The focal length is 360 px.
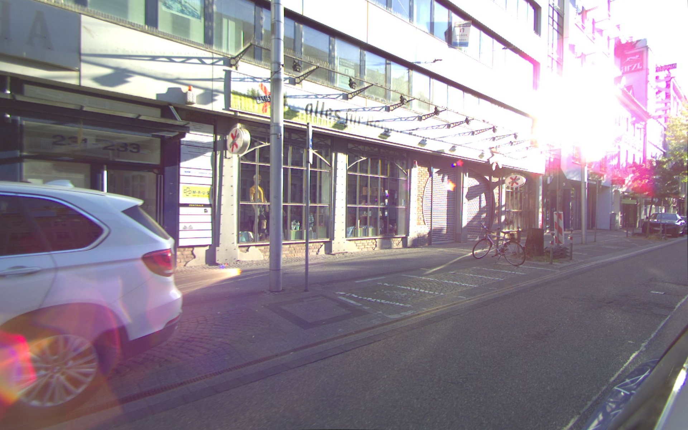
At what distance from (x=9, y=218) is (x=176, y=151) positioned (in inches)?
232

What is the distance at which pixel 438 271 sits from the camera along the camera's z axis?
871 cm

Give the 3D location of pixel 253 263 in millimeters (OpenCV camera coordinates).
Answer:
(-2151, 1274, 8921)

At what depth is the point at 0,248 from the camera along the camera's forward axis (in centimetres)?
250

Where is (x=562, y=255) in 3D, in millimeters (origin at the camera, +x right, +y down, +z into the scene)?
(7318, 1420, 11699)

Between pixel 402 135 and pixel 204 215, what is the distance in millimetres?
7241

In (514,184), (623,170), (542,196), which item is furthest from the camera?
(623,170)

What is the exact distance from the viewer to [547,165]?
73.1 ft

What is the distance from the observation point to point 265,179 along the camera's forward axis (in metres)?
18.4

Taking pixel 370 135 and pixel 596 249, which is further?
pixel 596 249

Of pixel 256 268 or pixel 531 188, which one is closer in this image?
pixel 256 268

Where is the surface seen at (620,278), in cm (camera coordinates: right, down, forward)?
(639, 149, 808)

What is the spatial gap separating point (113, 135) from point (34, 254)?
23.6 ft

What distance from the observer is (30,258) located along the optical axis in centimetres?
263

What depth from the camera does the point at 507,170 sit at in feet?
61.6

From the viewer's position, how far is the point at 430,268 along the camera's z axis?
8934mm

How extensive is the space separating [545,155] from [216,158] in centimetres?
1923

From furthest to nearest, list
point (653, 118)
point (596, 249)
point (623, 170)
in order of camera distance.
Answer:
point (653, 118) > point (623, 170) > point (596, 249)

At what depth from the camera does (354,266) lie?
29.2 feet

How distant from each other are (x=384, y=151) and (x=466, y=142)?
371 cm

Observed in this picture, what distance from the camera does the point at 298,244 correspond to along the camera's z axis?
10.6 meters

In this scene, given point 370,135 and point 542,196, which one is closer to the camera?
point 370,135

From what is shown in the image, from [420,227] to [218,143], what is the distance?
8523mm
